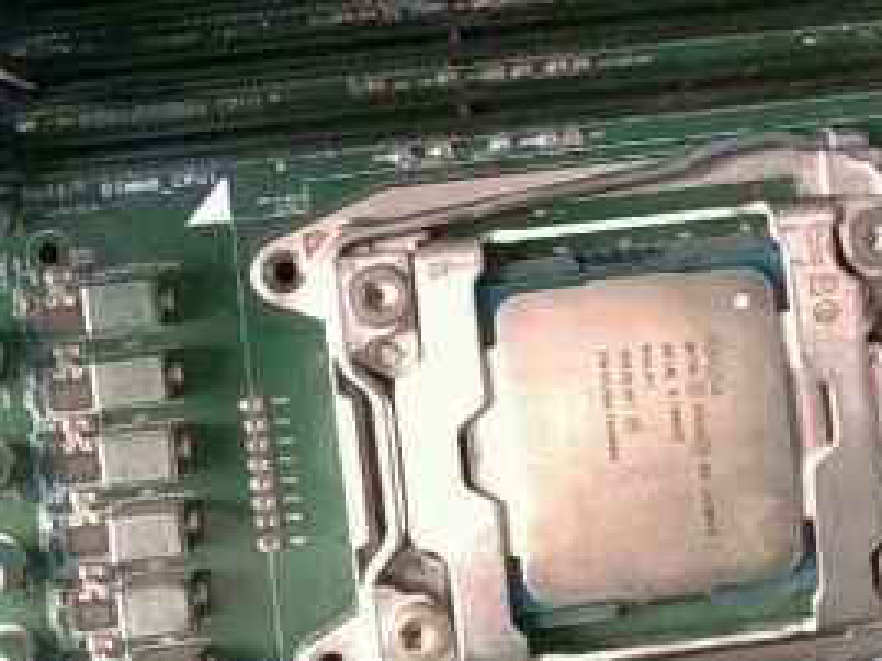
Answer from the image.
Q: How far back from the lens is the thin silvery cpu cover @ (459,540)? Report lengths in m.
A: 0.176
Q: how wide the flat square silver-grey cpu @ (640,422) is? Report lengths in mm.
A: 44
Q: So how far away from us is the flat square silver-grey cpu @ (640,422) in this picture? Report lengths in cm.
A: 17.7
